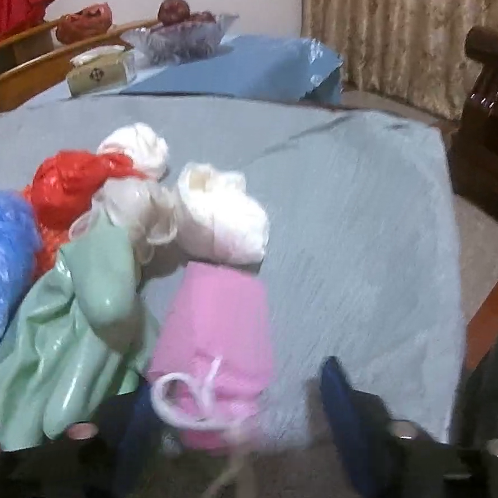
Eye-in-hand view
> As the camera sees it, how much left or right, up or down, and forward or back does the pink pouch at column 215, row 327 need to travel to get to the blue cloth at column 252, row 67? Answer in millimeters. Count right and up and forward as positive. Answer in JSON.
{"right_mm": 28, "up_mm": 397, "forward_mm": 421}
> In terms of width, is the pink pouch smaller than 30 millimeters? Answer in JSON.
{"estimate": false}
